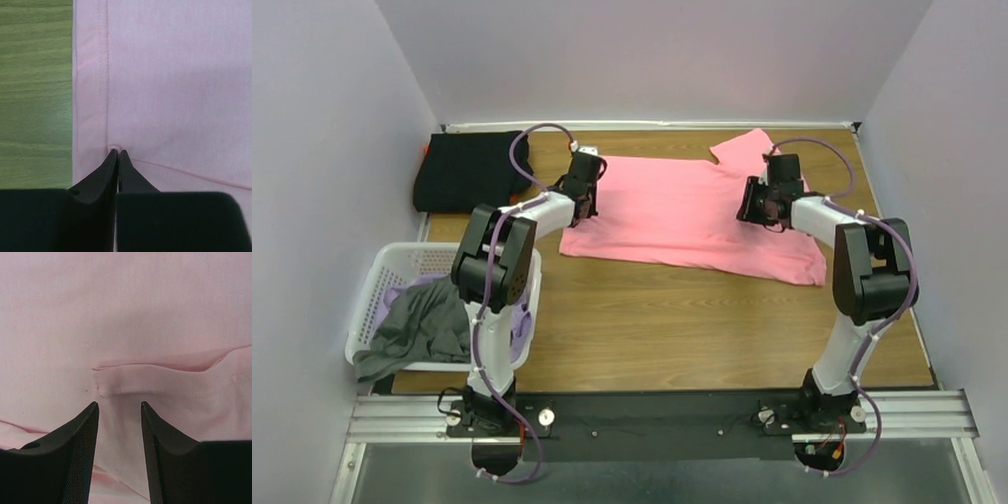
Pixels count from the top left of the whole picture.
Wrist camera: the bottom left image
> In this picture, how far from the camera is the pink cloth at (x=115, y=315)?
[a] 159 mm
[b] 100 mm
[a]
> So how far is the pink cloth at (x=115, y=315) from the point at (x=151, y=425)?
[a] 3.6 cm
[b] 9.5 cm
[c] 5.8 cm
[b]
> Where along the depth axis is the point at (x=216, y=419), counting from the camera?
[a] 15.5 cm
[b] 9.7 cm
[a]
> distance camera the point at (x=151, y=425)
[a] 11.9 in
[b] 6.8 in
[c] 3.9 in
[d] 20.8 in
[c]
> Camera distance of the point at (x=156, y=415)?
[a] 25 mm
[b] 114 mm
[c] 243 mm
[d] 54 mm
[b]
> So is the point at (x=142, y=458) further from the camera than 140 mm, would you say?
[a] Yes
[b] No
[a]
